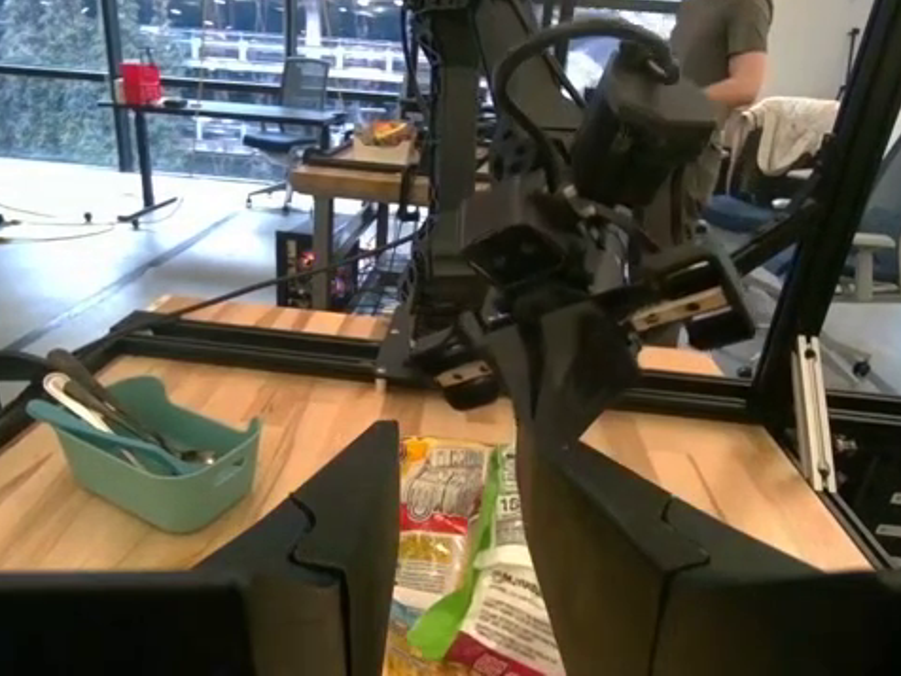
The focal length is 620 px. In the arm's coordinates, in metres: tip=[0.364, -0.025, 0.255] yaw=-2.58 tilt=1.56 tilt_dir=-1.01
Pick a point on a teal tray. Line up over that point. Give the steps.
Teal tray: at (176, 502)
Spot straight below the gripper: below the picture
Error right in the picture ≈ -0.163 m
Error up in the picture ≈ 0.265 m
Picture right, in the arm's axes = (cos(yaw), sin(yaw)) = (cos(-2.58), sin(-2.58)) = (-0.846, -0.533)
Picture up, in the arm's axes = (-sin(yaw), cos(yaw)) = (0.533, -0.846)
Move = error right × picture right + error up × picture up = -0.163 × (-0.846, -0.533) + 0.265 × (0.533, -0.846) = (0.279, -0.137) m
New position = tip + move = (0.364, -0.025) + (0.279, -0.137) = (0.643, -0.162) m
Distance to move = √(0.279² + (-0.137)²) = 0.311 m
Lined up before the move (within 0.02 m)? 0.311 ≥ 0.02, so no
